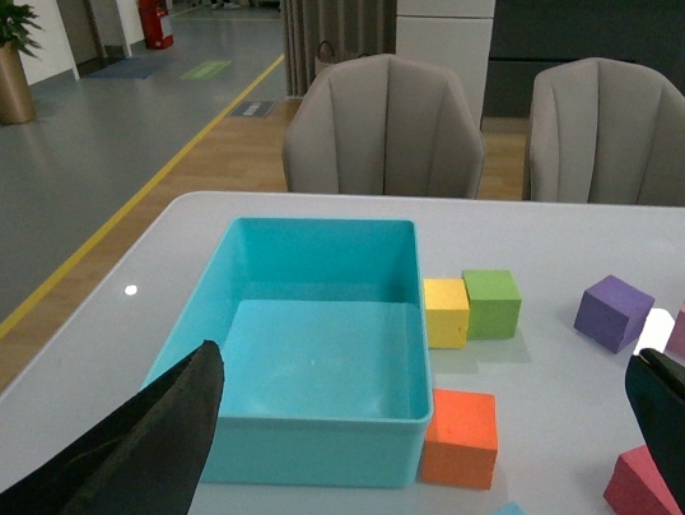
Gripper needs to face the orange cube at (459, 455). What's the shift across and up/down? right by 61mm / down by 283mm
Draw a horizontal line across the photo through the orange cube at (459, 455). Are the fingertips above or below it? above
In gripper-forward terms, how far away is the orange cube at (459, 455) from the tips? roughly 202mm
